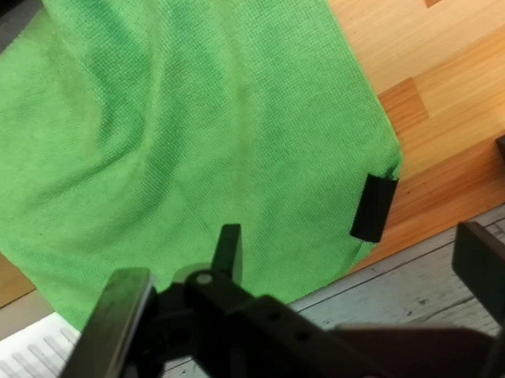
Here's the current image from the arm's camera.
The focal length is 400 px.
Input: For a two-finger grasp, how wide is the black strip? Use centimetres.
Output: 2.1
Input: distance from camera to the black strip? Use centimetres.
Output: 27.6
